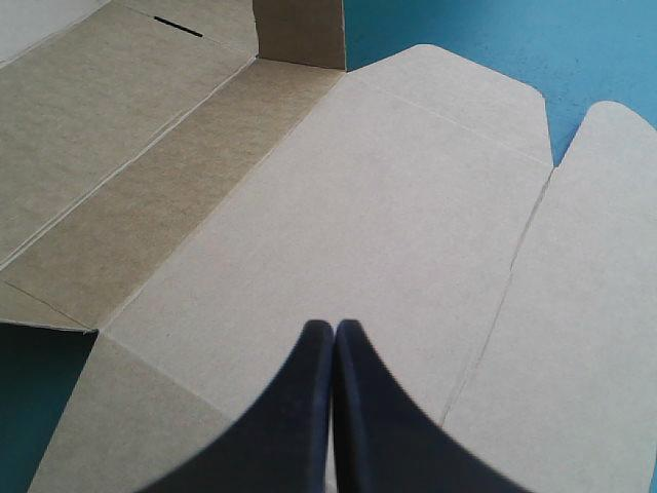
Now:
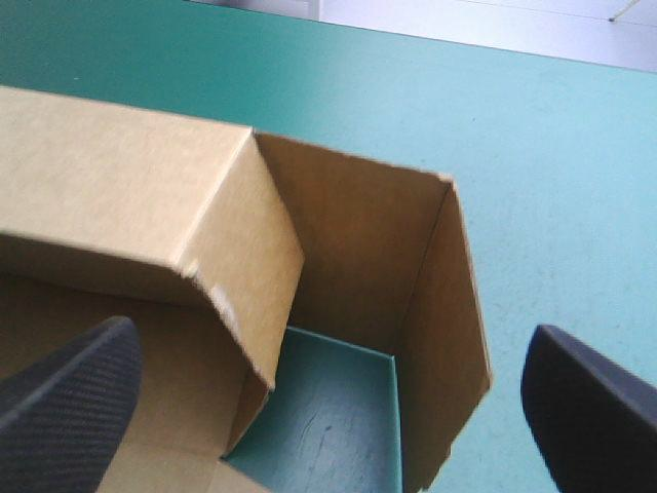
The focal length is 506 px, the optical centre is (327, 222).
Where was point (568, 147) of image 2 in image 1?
out of view
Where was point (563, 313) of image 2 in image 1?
out of view
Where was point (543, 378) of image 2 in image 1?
on the gripper
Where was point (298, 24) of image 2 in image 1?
out of view
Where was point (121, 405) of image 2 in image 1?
on the gripper
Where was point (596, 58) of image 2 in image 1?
out of view
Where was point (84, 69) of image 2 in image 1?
out of view
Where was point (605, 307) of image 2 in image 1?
out of view
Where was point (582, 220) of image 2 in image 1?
out of view
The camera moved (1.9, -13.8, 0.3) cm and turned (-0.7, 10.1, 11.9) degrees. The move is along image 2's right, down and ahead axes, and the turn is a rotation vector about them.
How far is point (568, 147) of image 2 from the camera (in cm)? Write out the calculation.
Same point in image 1: out of view, so can't triangulate
Depth ≈ 53.5 cm
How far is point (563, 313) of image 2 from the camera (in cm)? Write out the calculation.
Same point in image 1: out of view, so can't triangulate
Depth ≈ 41.1 cm
